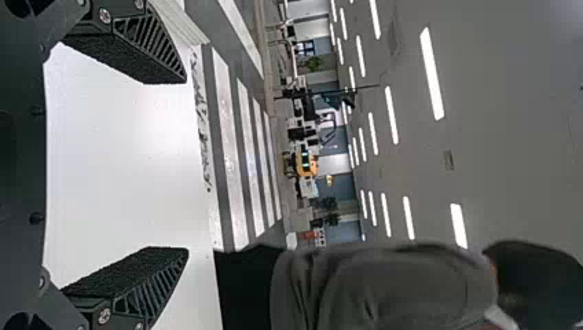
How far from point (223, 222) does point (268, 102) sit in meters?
4.088

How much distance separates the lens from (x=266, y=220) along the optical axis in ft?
15.420

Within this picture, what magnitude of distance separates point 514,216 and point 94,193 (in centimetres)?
331.2

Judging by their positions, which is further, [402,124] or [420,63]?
[402,124]

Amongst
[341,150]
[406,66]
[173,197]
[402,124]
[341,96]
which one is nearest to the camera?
[173,197]

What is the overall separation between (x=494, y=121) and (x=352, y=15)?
554.8 centimetres

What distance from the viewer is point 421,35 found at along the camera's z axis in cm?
427.7

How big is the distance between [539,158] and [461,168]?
4.323 ft

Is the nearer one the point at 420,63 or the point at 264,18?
the point at 420,63

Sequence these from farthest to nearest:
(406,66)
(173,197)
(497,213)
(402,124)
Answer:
(402,124), (406,66), (497,213), (173,197)

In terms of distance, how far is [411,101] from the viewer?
16.624 ft

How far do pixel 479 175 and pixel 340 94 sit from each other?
12.755 ft

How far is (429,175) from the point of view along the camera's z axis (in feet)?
15.428

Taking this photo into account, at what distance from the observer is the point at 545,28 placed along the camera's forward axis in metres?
2.094

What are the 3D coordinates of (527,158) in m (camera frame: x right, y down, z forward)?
(1.918, -0.041, 2.456)

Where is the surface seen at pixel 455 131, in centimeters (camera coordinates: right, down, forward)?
(195.1, -39.7, 363.4)

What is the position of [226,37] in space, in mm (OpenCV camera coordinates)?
(-909, -1637, 3864)

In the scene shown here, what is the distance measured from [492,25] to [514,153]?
116.5 cm

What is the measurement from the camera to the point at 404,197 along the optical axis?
6334mm

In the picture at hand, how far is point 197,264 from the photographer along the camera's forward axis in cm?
53.9

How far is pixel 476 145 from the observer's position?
322.1 cm

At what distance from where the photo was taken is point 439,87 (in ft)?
12.907

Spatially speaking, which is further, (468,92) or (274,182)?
(274,182)
